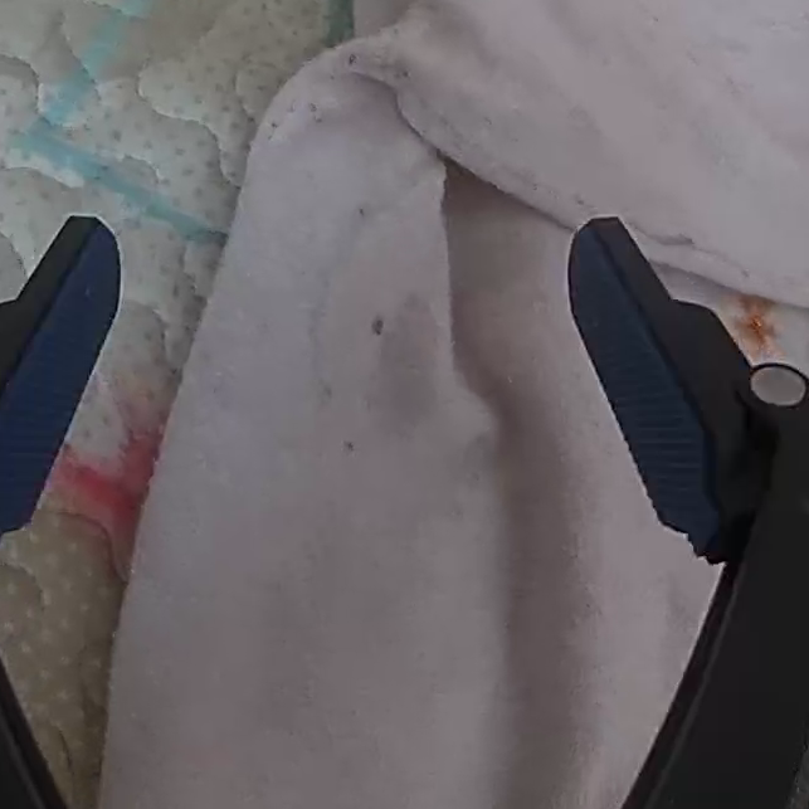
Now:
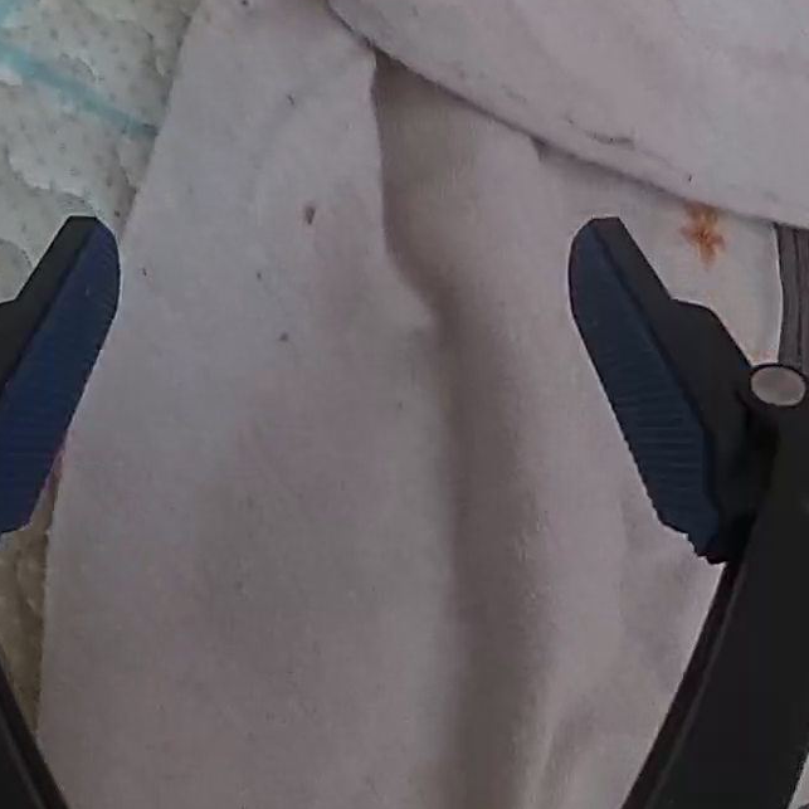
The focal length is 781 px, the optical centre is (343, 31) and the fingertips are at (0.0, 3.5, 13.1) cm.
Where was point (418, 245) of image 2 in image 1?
[484, 354]
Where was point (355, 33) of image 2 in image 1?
[426, 142]
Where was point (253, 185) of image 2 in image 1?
[322, 300]
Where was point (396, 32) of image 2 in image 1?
[467, 140]
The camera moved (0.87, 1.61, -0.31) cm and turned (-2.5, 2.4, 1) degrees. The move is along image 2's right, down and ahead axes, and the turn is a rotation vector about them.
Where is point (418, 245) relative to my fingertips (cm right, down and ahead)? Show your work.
In image 1: (484, 354)
Lens distortion: too large to triangulate
Depth by eye ≈ 17.5 cm
Right of the camera ≈ 1.7 cm
Down from the camera ≈ 5.0 cm
From the fingertips = (right, down, depth) - fingertips = (1.7, 5.0, 17.5) - (0.0, 3.5, 13.1) = (1.7, 1.5, 4.4) cm
Between the fingers? no
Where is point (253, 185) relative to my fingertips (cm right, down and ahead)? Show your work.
In image 1: (322, 300)
Lens distortion: too large to triangulate
Depth by eye ≈ 16.6 cm
Right of the camera = (x - centre x) · depth / focal length = (253 - 343) · 16.6 / 781 = -1.9 cm
Down from the camera = (y - centre y) · depth / focal length = (185 - 31) · 16.6 / 781 = 3.3 cm
From the fingertips = (right, down, depth) - fingertips = (-1.9, 3.3, 16.6) - (0.0, 3.5, 13.1) = (-1.9, -0.2, 3.5) cm
Between the fingers? no
